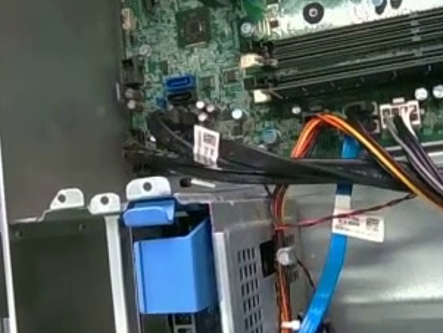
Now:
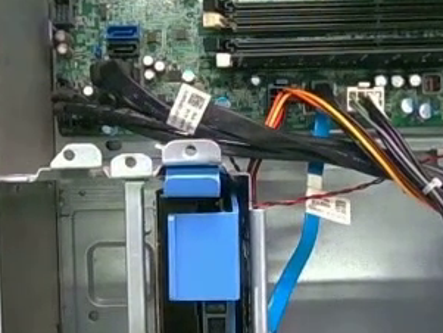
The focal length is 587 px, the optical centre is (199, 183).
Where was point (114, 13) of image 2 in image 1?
[174, 67]
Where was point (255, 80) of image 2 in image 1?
[296, 110]
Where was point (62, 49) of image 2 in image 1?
[131, 104]
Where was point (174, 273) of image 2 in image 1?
[142, 290]
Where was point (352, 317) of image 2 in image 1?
out of view
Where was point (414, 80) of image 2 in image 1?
out of view
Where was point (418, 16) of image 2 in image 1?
out of view
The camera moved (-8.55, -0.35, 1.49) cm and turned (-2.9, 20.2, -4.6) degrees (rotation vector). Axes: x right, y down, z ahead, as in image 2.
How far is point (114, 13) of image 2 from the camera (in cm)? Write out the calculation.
In image 1: (174, 67)
Lens distortion: small
Corrected for the turn = (174, 67) rotated by (2.9, -20.2, 4.6) degrees = (-35, 14)
Shift in x = -35 - 114 = -149 px
Pixels from centre = -35 - 199 = -234 px
Depth = (focal length * move right - pixels from centre * move ahead) / shift = (587 * (-8.55) - (-234) * 1.49) / (-149) = (-5018.85 - (-348.66)) / (-149) = -4670.19 / (-149) = 31.3 cm
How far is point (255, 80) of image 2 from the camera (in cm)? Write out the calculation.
In image 1: (296, 110)
Lens distortion: small
Corrected for the turn = (296, 110) rotated by (2.9, -20.2, 4.6) degrees = (94, 79)
Shift in x = 94 - 255 = -161 px
Pixels from centre = 94 - 199 = -105 px
Depth = (focal length * move right - pixels from centre * move ahead) / shift = (587 * (-8.55) - (-105) * 1.49) / (-161) = (-5018.85 - (-156.45)) / (-161) = -4862.4 / (-161) = 30.2 cm
